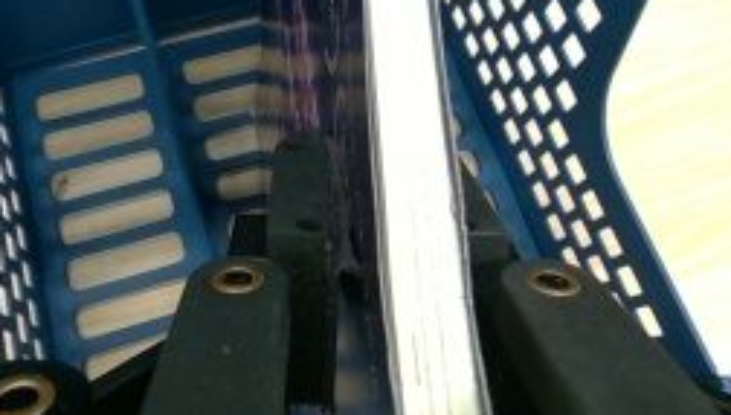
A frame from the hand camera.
How far from pixel x=221, y=190 is pixel x=131, y=207? Measure in centimetres. Don't use digits. Five centimetres.
Pixel x=149, y=79 is how far from pixel x=163, y=163? Measure in centimetres. Don't use digits. Five centimetres.
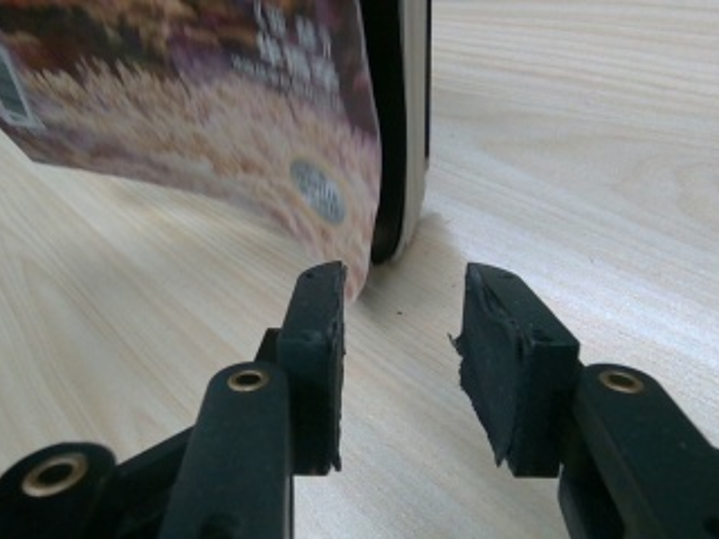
How far from pixel x=457, y=218 is pixel x=340, y=84? Measure in centimetres. Don't use digits. Nine centimetres.
Pixel x=234, y=380 is how far from pixel x=630, y=68? Measure in centimetres. Don't use digits. Twenty-three centimetres.
